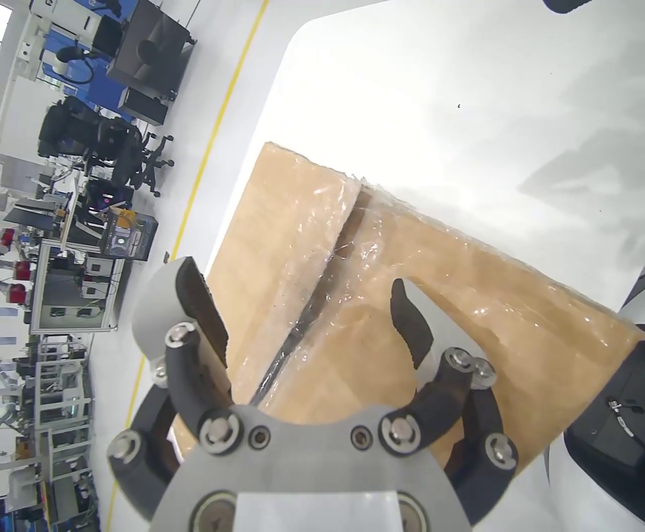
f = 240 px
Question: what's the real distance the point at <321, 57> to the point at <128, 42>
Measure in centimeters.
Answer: 346.1 centimeters.

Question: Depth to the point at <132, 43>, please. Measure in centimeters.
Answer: 234.7 centimeters.

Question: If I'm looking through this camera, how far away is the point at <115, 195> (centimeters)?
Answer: 326.3 centimeters.

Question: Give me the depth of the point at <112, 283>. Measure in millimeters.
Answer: 2846 millimeters.

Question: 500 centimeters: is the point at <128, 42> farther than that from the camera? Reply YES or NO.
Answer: NO.

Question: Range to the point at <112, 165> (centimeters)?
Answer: 291.6 centimeters.

